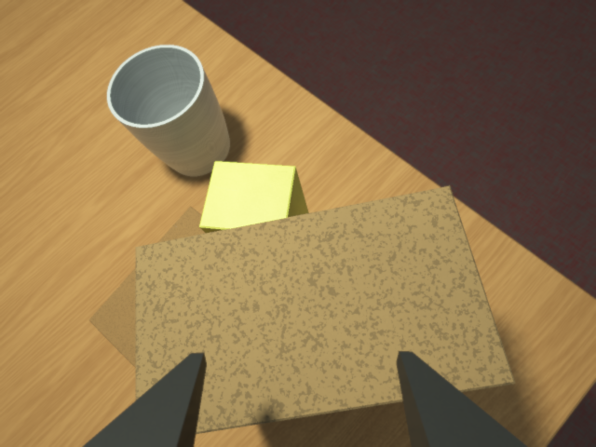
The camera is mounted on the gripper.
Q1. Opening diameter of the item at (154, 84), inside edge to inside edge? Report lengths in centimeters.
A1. 8.0

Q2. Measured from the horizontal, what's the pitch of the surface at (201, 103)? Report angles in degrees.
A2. 90

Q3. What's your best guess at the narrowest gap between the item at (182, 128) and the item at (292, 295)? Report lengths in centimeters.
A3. 13.8

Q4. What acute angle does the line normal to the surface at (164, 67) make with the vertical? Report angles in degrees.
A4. 89

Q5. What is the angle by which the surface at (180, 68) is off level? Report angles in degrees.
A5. 89

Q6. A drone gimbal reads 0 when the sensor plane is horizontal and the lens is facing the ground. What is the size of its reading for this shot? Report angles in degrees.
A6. 22

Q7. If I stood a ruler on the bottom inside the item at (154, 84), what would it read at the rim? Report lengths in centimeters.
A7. 9.8

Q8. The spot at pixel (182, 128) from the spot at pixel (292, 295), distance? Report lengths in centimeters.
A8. 21.7

